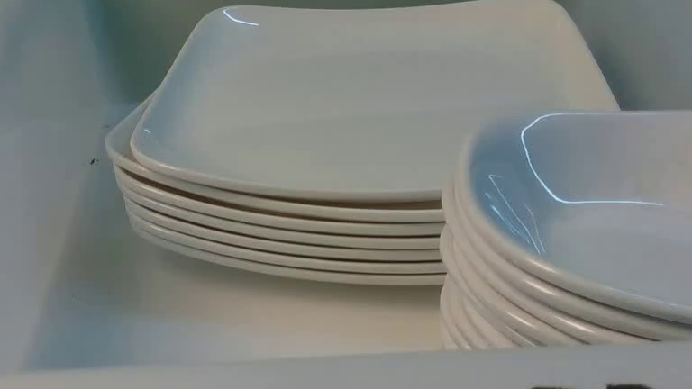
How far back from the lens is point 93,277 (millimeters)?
Depth: 416 millimeters.
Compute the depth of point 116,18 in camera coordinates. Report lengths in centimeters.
That's 58 centimeters.
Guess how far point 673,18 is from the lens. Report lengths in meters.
Somewhere near 0.46 meters.
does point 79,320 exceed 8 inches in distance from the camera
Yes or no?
Yes.
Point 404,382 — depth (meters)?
Approximately 0.15 meters.
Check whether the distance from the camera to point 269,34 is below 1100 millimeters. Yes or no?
Yes.
